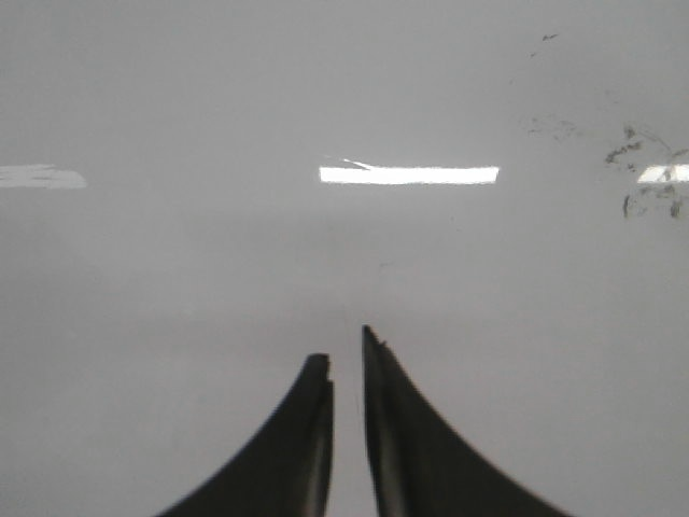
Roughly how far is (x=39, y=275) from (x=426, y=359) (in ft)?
0.888

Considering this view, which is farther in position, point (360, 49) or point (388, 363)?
point (360, 49)

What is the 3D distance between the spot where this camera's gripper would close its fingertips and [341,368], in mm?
248

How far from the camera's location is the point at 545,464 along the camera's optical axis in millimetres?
361

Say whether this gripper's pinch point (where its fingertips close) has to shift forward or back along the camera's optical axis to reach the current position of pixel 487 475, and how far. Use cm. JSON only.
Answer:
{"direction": "back", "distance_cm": 4.7}

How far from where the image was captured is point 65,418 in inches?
14.81

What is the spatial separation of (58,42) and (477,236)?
0.989ft

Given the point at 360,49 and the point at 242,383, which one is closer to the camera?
the point at 360,49

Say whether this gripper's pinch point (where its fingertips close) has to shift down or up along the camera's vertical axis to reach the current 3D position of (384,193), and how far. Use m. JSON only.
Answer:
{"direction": "up", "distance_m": 0.067}

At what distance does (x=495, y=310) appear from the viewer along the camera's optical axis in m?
0.352

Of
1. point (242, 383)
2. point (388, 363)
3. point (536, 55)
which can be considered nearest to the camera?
point (388, 363)

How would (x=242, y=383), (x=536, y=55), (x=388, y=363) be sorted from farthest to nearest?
(x=242, y=383)
(x=536, y=55)
(x=388, y=363)

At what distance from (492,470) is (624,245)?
323 millimetres

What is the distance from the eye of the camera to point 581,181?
1.131 ft

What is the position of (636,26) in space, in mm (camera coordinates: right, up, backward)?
(186, 138, -336)

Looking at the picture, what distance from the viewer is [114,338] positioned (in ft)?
1.203

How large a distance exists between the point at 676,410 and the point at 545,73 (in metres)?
0.238

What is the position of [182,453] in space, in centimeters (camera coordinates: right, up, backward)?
(-11.1, -14.5, -37.3)

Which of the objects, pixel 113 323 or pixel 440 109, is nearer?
pixel 440 109

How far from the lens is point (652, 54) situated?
1.109ft

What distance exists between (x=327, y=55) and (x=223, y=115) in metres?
0.078

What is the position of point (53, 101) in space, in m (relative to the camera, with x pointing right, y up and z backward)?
(-0.190, 0.095, -0.353)

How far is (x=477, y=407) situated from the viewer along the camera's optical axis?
359 mm

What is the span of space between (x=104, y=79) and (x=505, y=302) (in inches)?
11.85

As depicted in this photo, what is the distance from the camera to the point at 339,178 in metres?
0.348

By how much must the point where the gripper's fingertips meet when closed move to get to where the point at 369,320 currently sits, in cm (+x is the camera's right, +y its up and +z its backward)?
(1.6, -1.8, -23.9)

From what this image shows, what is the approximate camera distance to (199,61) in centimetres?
34.5
